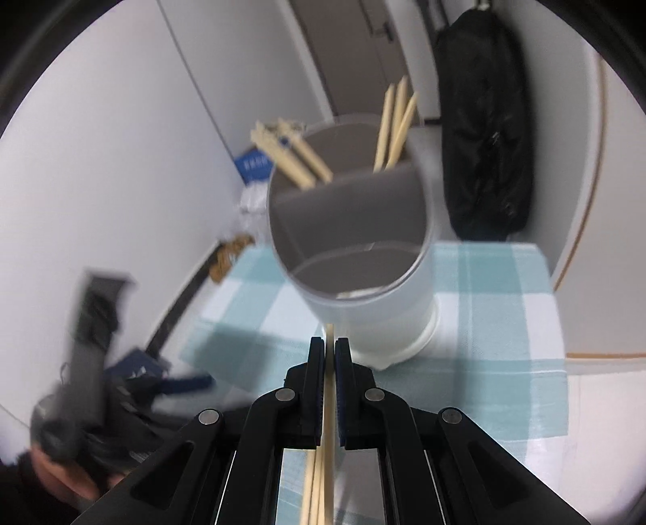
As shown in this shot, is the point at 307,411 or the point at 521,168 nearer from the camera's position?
the point at 307,411

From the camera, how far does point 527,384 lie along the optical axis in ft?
0.479

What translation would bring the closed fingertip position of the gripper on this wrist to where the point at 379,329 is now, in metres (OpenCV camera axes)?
(0.033, -0.003, 0.037)

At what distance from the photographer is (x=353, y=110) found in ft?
6.682

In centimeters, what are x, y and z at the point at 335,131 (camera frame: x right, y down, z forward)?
(0.4, -11.7, 17.1)

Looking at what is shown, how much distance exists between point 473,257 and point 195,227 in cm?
120.3

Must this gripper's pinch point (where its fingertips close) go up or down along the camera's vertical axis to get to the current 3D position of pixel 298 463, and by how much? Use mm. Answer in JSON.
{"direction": "down", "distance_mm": 116}

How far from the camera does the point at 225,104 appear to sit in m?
1.101

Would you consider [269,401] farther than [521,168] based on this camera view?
No

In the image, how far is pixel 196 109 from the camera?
93.8cm

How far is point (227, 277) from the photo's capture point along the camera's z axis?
14.71 inches

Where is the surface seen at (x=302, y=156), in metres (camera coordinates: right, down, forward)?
(-0.022, -0.097, 0.178)

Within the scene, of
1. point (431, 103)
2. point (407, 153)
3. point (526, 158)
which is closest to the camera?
point (407, 153)

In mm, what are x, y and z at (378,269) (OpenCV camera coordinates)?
(32, -7, 164)

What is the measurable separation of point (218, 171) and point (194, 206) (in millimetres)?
249

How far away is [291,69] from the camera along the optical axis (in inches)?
61.83

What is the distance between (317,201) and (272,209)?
0.109 ft

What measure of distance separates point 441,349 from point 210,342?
26.9cm

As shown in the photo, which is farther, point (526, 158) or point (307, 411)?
point (526, 158)

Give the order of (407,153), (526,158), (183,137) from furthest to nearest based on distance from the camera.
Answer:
(183,137) > (526,158) > (407,153)

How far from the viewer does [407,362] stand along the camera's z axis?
0.204 m

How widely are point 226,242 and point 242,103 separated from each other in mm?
931

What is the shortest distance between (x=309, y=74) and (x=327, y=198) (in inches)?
99.03

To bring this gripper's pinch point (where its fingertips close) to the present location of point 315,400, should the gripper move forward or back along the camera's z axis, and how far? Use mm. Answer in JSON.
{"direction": "back", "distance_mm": 53}

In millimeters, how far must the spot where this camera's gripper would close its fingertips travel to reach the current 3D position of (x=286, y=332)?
149

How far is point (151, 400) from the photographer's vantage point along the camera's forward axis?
147 mm

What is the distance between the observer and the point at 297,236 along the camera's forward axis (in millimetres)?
188
